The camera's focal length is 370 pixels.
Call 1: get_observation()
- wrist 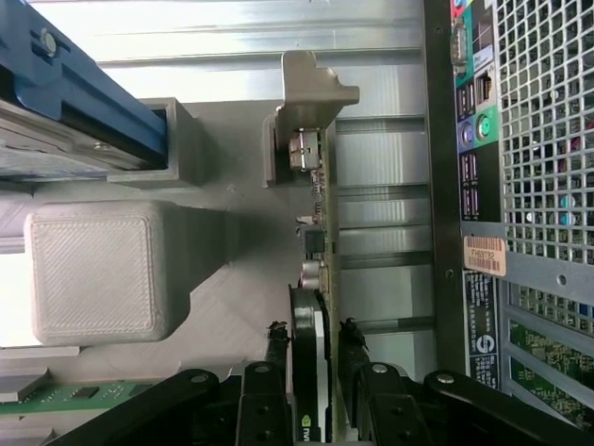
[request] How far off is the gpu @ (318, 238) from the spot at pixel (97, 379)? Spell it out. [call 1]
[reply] Sixteen centimetres.
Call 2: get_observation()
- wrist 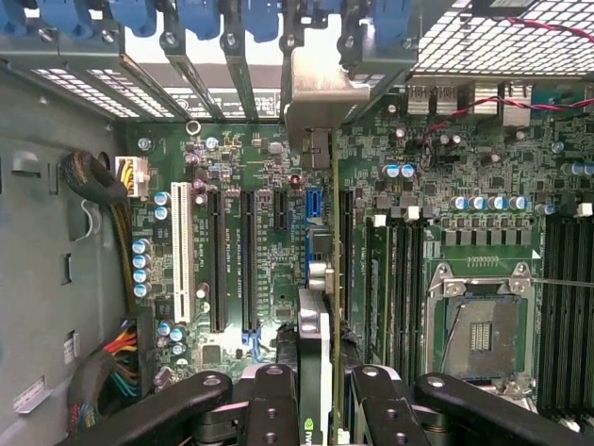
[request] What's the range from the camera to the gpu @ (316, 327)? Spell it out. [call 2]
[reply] Thirteen centimetres.
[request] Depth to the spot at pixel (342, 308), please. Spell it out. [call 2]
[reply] Twenty-four centimetres.
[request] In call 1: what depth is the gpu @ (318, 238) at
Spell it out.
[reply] Fourteen centimetres.
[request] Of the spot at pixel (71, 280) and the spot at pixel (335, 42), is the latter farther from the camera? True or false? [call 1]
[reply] True.
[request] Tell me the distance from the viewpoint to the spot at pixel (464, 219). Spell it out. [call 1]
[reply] Twenty centimetres.
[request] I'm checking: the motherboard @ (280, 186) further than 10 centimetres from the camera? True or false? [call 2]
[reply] True.
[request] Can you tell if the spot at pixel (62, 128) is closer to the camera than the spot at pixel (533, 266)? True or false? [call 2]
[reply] True.
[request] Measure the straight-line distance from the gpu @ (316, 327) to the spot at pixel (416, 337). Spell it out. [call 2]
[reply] Fourteen centimetres.
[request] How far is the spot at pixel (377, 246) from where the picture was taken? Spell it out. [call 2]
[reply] Twenty-four centimetres.
